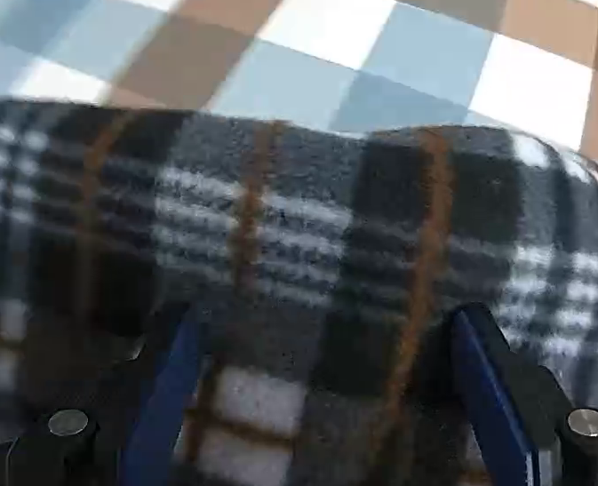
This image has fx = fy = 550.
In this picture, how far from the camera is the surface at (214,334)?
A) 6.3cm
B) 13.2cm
B)
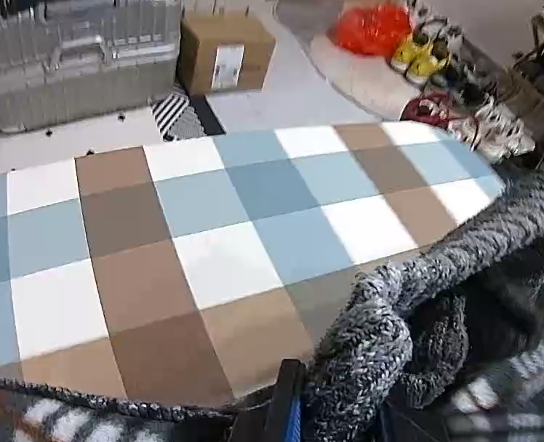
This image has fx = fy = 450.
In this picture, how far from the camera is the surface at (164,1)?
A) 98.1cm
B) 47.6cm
A)
